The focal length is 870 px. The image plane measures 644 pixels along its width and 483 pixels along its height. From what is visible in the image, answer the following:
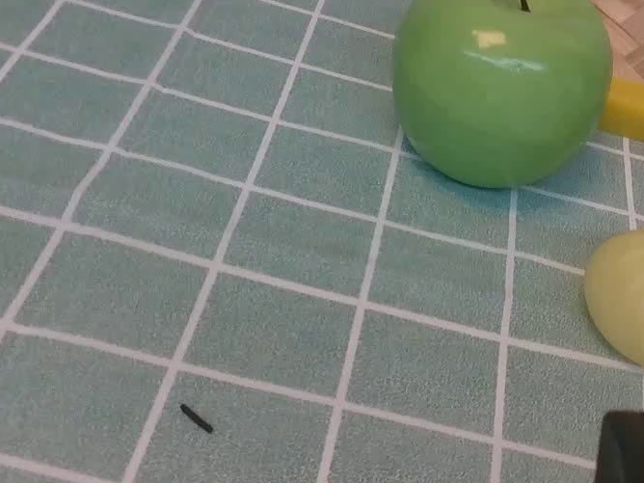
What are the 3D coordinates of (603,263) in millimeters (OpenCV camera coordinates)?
(94, 7, 285)

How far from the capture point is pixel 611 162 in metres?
0.36

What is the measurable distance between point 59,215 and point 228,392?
3.26 inches

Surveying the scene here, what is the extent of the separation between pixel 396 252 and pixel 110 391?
0.11 metres

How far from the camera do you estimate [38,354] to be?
24.8 centimetres

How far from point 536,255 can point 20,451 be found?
0.18m

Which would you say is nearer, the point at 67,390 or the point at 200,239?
the point at 67,390

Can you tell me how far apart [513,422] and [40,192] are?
16.6 cm

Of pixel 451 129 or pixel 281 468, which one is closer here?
pixel 281 468

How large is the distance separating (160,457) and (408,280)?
102 millimetres

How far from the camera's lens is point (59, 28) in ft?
1.14

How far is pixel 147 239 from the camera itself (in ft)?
0.93

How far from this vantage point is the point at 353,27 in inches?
15.38

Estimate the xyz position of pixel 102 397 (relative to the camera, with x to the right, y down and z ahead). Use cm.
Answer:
(-5.9, 4.2, 24.2)

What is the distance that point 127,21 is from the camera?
0.36 meters

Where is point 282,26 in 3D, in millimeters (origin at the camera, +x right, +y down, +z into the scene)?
(-16, -93, 380)

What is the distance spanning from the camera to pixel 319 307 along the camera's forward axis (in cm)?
27.7

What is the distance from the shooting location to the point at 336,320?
27.4cm

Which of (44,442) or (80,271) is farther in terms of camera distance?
(80,271)

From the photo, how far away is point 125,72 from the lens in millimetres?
338

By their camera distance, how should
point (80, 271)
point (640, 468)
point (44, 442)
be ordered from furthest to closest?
point (80, 271) → point (44, 442) → point (640, 468)

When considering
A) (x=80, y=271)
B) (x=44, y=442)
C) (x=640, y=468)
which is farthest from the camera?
(x=80, y=271)

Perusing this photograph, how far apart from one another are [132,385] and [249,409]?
0.107 feet
